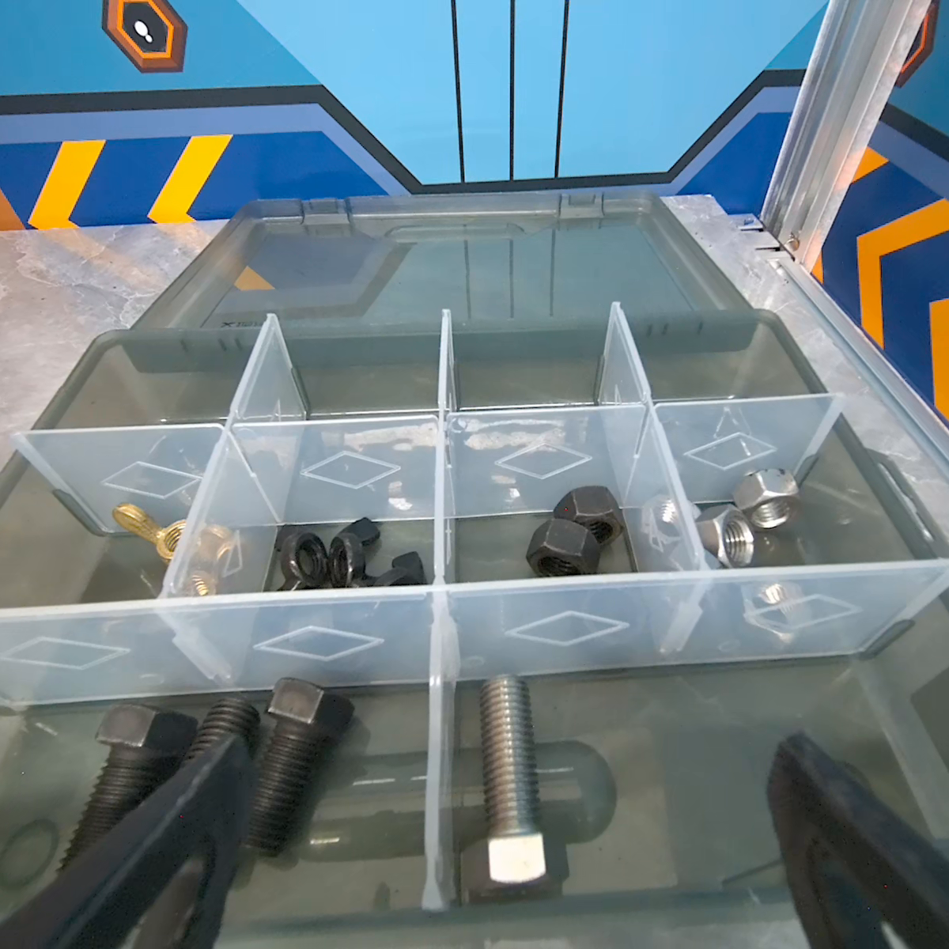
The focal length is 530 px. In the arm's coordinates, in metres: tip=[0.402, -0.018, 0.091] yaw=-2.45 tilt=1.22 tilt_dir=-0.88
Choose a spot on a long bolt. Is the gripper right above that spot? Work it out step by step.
Long bolt: at (505, 754)
Spot straight below the gripper: (513, 836)
Gap right in the image: about -0.002 m
Gap up in the image: about 0.019 m
Image right, in the arm's axes = (cos(yaw), sin(yaw)) = (cos(-2.45), sin(-2.45)) = (-0.770, -0.638)
Image up, in the arm's axes = (-sin(yaw), cos(yaw)) = (0.638, -0.770)
Move = gap right * image right + gap up * image up = -0.002 * (-0.770, -0.638) + 0.019 * (0.638, -0.770) = (0.014, -0.013) m
Goal = tip + move = (0.402, -0.018) + (0.014, -0.013) = (0.416, -0.031) m
Length of the move = sqrt(0.014^2 + (-0.013)^2) = 0.019 m
Lined up (within 0.02 m)? 0.019 < 0.02, so yes
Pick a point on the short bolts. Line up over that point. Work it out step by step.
Short bolts: at (294, 764)
Spot straight below the gripper: (513, 836)
Gap right in the image: about -0.063 m
Gap up in the image: about 0.016 m
Image right, in the arm's axes = (cos(yaw), sin(yaw)) = (cos(-2.45), sin(-2.45)) = (-0.770, -0.638)
Image up, in the arm's axes = (-sin(yaw), cos(yaw)) = (0.638, -0.770)
Move = gap right * image right + gap up * image up = -0.063 * (-0.770, -0.638) + 0.016 * (0.638, -0.770) = (0.059, 0.028) m
Goal = tip + move = (0.402, -0.018) + (0.059, 0.028) = (0.461, 0.010) m
Length of the move = sqrt(0.059^2 + 0.028^2) = 0.065 m
Lined up to begin with (within 0.02 m)? 0.065 >= 0.02, so no
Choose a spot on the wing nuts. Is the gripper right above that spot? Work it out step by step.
Wing nuts: at (150, 527)
Spot straight below the gripper: (513, 836)
Gap right in the image: about -0.141 m
Gap up in the image: about 0.093 m
Image right, in the arm's axes = (cos(yaw), sin(yaw)) = (cos(-2.45), sin(-2.45)) = (-0.770, -0.638)
Image up, in the arm's axes = (-sin(yaw), cos(yaw)) = (0.638, -0.770)
Move = gap right * image right + gap up * image up = -0.141 * (-0.770, -0.638) + 0.093 * (0.638, -0.770) = (0.168, 0.018) m
Goal = tip + move = (0.402, -0.018) + (0.168, 0.018) = (0.570, 0.000) m
Length of the move = sqrt(0.168^2 + 0.018^2) = 0.169 m
Lined up (within 0.02 m)? 0.169 >= 0.02, so no
